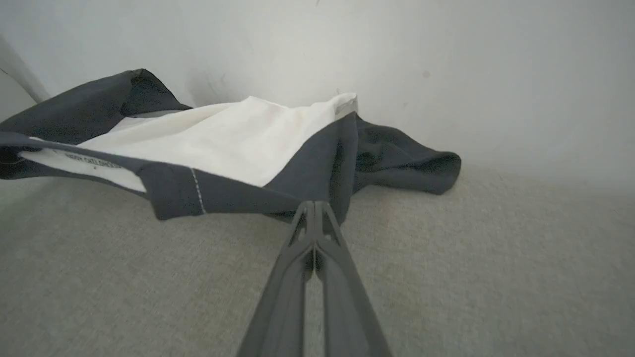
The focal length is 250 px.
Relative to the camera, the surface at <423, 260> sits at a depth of 19.1 cm.
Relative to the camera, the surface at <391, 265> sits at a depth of 18.8 cm.
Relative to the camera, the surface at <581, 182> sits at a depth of 35.4 cm.
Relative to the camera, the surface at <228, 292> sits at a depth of 16.9 cm.
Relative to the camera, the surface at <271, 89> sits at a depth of 42.1 cm.
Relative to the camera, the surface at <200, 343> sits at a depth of 14.6 cm.
